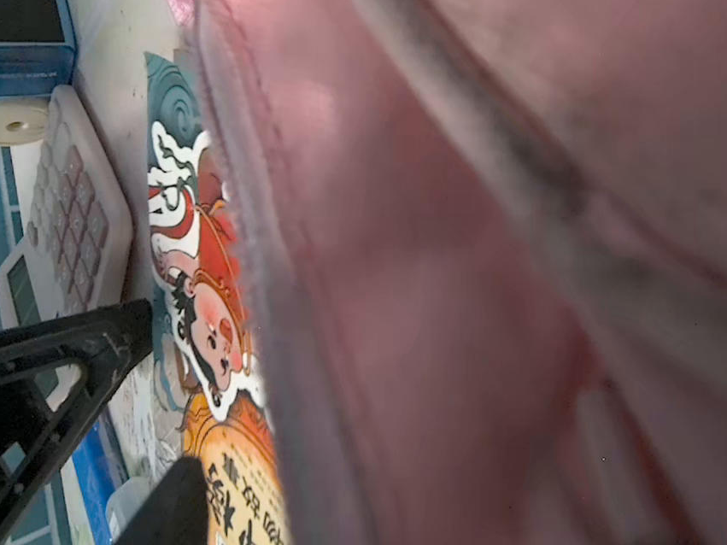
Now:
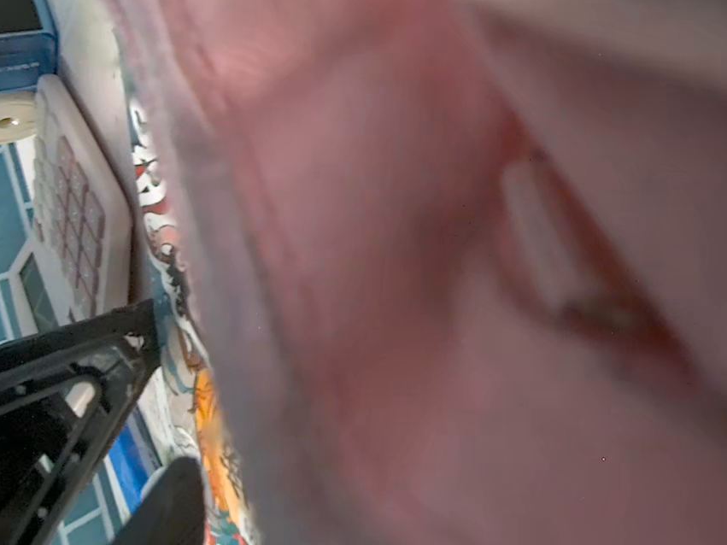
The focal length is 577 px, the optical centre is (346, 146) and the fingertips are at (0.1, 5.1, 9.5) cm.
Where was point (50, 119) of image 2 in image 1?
[62, 127]
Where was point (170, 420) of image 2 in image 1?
[151, 433]
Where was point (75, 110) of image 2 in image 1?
[87, 121]
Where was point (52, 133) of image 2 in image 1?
[62, 141]
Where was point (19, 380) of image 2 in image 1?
[9, 357]
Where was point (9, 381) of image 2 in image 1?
[0, 357]
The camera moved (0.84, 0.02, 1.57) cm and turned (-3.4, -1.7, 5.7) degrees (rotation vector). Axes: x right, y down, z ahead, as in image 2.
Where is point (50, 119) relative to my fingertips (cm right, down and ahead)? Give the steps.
Same point in image 1: (62, 127)
Lens distortion: small
Without the rotation = (62, 127) rotated by (3.4, 1.7, -5.7) degrees = (80, 120)
Parallax in x = 80 - 50 = 30 px
Pixels from centre = 80 - 346 = -266 px
Depth = (focal length * move right - pixels from centre * move ahead) / parallax = (577 * 0.84 - (-266) * 1.57) / 30 = (484.68 - (-417.62)) / 30 = 902.3 / 30 = 30.1 cm
Right of the camera = (x - centre x) * depth / focal length = (50 - 346) * 30.1 / 577 = -15.4 cm
Down from the camera = (y - centre y) * depth / focal length = (119 - 146) * 30.1 / 577 = -1.4 cm
From the fingertips = (right, down, depth) - fingertips = (-15.4, -1.4, 30.1) - (0.1, 5.1, 9.5) = (-15.5, -6.5, 20.6) cm
Between the fingers? no
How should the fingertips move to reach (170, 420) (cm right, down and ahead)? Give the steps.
Same point in image 1: (151, 433)
Lens distortion: small, but non-square pixels can throw off triangulation
Estimated depth ~ 28.1 cm
Right of the camera ~ -8.6 cm
Down from the camera ~ 12.4 cm
From the fingertips = (right, down, depth) - fingertips = (-8.6, 12.4, 28.1) - (0.1, 5.1, 9.5) = (-8.7, 7.3, 18.6) cm
Between the fingers? no
